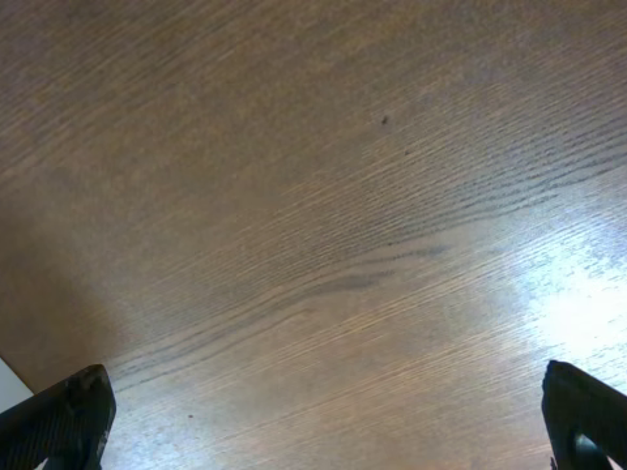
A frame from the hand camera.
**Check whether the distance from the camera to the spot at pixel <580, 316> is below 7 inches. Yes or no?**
No

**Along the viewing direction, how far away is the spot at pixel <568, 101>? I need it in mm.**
244 millimeters

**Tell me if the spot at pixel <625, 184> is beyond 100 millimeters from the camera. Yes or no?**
Yes

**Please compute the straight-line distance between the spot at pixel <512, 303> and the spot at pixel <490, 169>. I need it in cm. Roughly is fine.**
9 centimeters

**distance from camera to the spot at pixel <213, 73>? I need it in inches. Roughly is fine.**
10 inches

